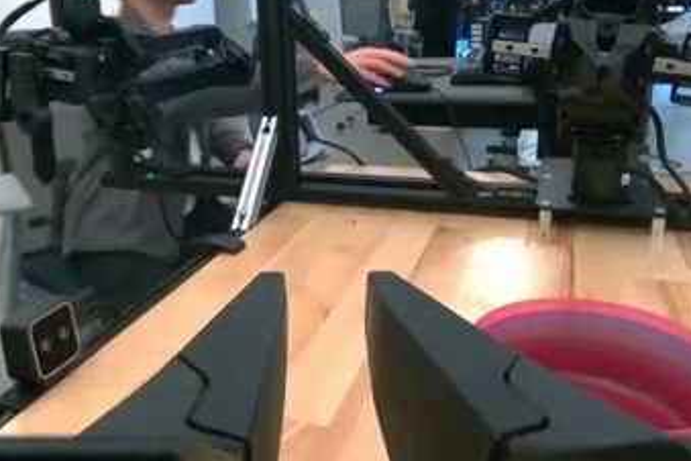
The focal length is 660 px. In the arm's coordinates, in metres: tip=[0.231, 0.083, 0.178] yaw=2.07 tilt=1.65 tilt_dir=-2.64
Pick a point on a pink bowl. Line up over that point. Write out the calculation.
Pink bowl: at (632, 355)
Going straight down, the gripper lands: below the image
Gap right in the image ~ 0.167 m
Gap up in the image ~ 0.200 m
Image right, in the arm's axes = (cos(yaw), sin(yaw)) = (cos(2.07), sin(2.07)) = (-0.479, 0.878)
Image up, in the arm's axes = (-sin(yaw), cos(yaw)) = (-0.878, -0.479)
Move = gap right * image right + gap up * image up = 0.167 * (-0.479, 0.878) + 0.200 * (-0.878, -0.479) = (-0.256, 0.051) m
New position = tip + move = (0.231, 0.083) + (-0.256, 0.051) = (-0.025, 0.134) m
Length of the move = sqrt((-0.256)**2 + 0.051**2) = 0.261 m
Already lined up (within 0.02 m)? 0.261 >= 0.02, so no
